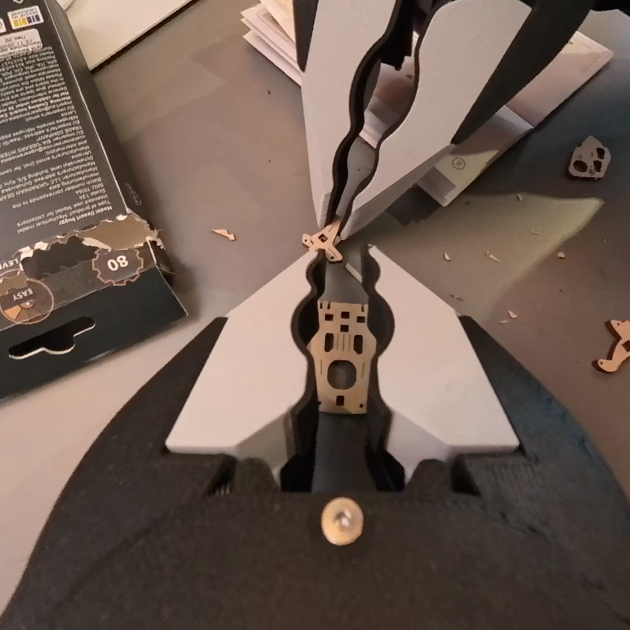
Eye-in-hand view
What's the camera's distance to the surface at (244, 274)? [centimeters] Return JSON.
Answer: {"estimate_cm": 16.8}
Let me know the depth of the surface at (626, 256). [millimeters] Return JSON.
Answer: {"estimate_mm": 162}
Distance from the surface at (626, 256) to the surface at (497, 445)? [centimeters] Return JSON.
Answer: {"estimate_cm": 17.4}
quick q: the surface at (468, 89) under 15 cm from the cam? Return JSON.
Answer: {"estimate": true}
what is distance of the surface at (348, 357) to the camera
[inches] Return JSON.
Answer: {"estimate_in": 6.1}
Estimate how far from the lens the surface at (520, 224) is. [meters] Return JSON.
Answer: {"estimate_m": 0.169}
